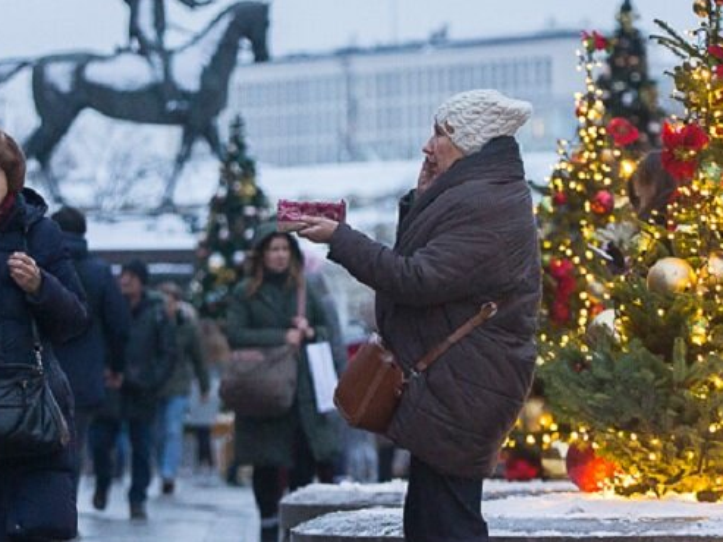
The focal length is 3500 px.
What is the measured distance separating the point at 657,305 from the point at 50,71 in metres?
45.2

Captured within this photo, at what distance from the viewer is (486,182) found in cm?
949

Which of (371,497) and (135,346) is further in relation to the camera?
(135,346)

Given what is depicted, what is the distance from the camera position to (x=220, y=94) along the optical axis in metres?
55.5

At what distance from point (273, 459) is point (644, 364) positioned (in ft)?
24.5

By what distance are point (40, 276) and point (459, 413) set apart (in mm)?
1591

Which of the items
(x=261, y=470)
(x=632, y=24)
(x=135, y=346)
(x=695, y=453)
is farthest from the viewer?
(x=632, y=24)

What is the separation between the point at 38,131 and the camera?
57.3 metres

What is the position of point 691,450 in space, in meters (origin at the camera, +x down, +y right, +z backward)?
(0.62, 1.15, -12.21)

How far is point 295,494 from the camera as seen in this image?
44.6ft

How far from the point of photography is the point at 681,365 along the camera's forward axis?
12126 millimetres

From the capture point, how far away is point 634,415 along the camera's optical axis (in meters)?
12.2

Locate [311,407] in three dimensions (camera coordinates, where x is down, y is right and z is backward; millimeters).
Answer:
(757, -276, -19376)

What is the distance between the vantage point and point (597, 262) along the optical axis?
15.0 meters

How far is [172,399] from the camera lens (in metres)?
29.0

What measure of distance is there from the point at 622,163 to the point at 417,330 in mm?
6535

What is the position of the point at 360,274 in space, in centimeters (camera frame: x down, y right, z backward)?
(1, 0, -916)

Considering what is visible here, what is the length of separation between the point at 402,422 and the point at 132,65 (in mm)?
46805

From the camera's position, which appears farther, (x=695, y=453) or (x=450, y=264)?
(x=695, y=453)

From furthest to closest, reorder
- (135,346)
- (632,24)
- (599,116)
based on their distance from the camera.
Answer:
(632,24)
(135,346)
(599,116)

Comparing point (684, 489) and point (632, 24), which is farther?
point (632, 24)

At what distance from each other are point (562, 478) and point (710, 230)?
3437 millimetres

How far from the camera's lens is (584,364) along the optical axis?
12.6 metres
